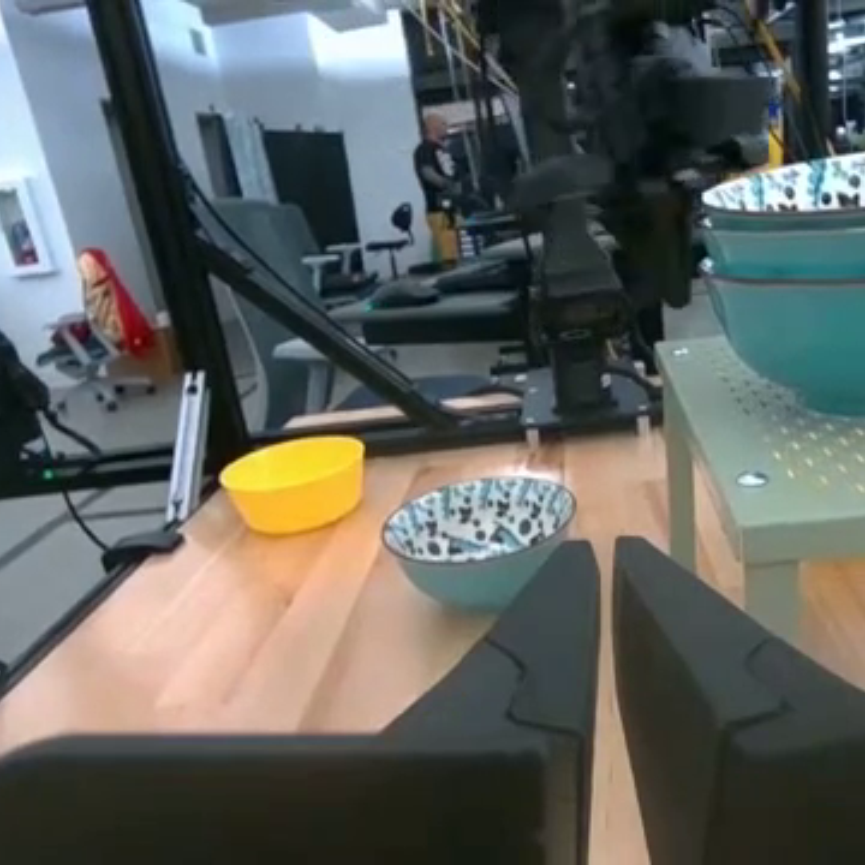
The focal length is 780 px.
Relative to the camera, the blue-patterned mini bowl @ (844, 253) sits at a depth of twenty-three centimetres.
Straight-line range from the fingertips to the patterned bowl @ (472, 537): forty-two centimetres.
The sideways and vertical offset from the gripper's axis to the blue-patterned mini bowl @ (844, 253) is eight centimetres to the right and three centimetres up.
